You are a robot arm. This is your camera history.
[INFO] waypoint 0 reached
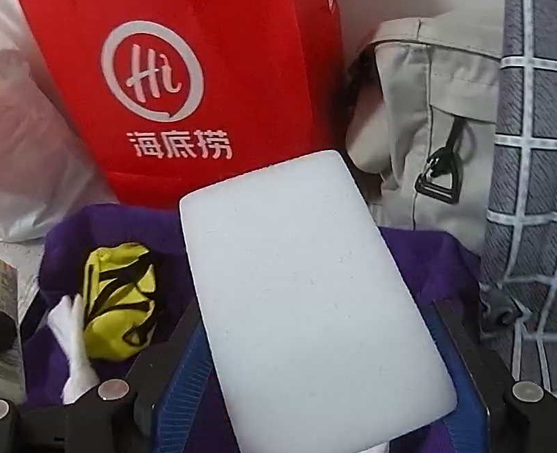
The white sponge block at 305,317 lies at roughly 4.0 in from the camera.
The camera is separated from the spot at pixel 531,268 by 8.5 in.
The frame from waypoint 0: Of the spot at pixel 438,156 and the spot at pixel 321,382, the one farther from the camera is the spot at pixel 438,156.
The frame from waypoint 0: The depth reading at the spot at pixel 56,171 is 15.0 in.
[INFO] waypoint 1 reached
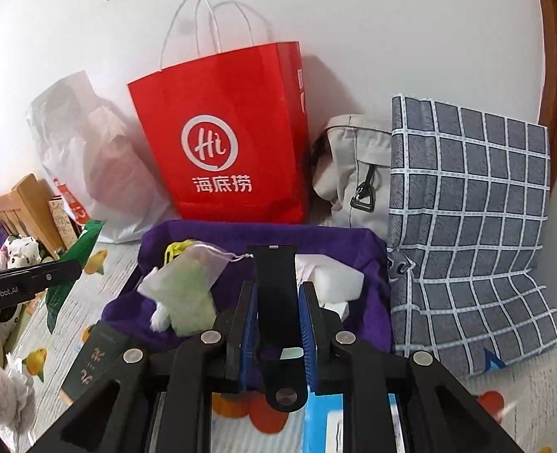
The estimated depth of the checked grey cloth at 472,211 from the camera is 9.2 in.
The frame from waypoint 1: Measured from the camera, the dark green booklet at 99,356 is 7.9 in away.
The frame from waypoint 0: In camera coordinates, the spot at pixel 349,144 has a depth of 12.7 in.
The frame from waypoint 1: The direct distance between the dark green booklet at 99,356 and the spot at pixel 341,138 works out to 15.3 in.
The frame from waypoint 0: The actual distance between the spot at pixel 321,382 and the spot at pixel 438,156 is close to 8.9 in.
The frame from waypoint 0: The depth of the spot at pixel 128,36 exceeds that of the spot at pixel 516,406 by 7.6 in.
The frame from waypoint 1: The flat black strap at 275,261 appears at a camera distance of 5.4 in.
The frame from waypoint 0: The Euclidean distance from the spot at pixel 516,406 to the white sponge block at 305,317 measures 2.1 in.
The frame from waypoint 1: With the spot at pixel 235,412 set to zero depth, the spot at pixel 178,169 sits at 6.2 in.
